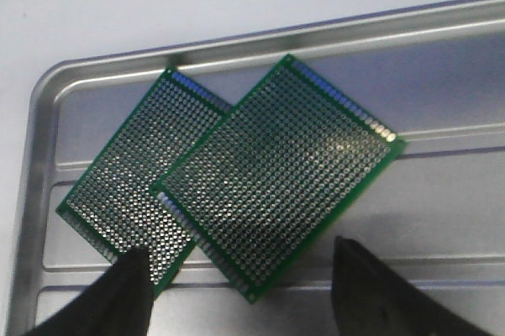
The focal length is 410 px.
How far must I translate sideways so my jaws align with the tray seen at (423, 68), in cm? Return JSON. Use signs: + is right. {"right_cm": 6.8}
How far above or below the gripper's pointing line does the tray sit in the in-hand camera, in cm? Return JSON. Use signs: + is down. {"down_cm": -4.9}
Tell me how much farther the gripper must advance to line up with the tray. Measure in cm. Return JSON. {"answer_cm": 6.2}
